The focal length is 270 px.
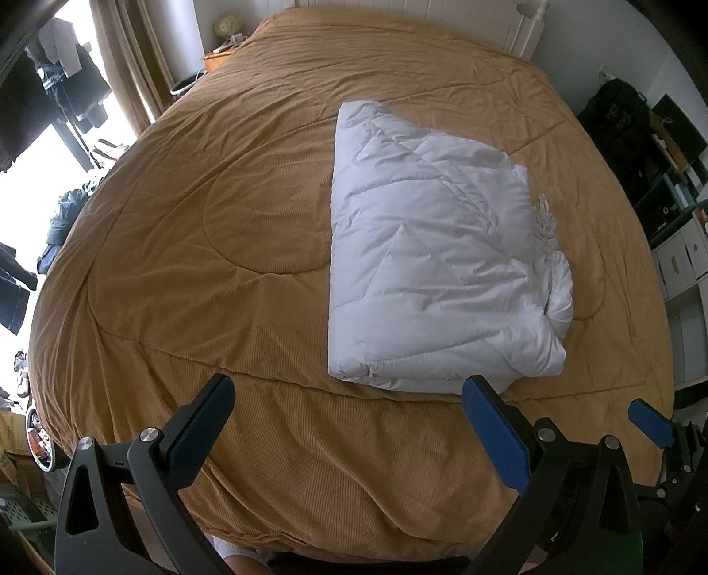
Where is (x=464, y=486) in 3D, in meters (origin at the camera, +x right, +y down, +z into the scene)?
(0.142, 0.240, 0.256)

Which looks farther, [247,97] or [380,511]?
[247,97]

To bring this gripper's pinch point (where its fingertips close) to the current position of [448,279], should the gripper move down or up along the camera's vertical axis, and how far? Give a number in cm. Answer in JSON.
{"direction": "up", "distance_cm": 5.1}

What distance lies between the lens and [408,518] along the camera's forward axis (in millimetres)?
237

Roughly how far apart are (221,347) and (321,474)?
0.190 m

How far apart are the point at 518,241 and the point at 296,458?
0.362 meters

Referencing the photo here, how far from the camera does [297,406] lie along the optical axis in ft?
0.930

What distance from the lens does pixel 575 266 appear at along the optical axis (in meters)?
0.391

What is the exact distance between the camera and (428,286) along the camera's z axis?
25.6cm

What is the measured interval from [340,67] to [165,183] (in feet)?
1.807

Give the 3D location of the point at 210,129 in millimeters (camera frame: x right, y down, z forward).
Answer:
(-295, -347, 433)

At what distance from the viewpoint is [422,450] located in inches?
10.87

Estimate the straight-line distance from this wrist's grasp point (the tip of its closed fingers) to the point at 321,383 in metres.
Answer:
0.180

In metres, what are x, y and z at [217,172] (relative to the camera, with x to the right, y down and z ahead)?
(-0.231, -0.212, 0.392)

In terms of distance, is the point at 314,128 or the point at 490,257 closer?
the point at 490,257

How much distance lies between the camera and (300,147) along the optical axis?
418 mm

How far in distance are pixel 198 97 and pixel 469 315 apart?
79.1 centimetres

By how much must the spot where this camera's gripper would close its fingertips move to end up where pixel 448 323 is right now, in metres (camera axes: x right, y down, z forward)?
(0.093, -0.008, 0.117)

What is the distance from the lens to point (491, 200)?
0.281m

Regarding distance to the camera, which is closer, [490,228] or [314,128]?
[490,228]

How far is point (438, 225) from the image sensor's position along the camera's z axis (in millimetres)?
268

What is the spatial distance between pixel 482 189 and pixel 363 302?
19.9 cm

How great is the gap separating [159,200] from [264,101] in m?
0.321

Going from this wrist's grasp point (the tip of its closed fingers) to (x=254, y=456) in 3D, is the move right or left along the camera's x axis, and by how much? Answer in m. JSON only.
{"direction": "left", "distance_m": 0.109}

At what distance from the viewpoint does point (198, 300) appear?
317mm
